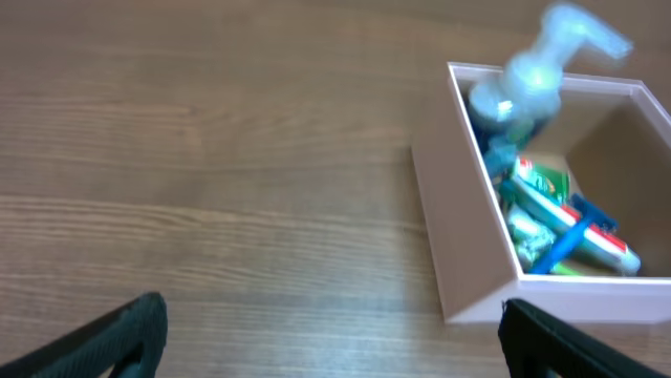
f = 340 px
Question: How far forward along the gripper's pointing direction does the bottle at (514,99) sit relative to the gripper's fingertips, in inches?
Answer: 7.5in

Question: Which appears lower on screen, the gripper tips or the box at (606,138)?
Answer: the gripper tips

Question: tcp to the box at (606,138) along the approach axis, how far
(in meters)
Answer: 0.243m

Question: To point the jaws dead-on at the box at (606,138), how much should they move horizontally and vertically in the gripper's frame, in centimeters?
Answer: right by 25.9cm / down by 2.6cm

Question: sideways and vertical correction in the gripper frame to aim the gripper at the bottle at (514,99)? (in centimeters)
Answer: right by 13.5cm / up by 2.1cm

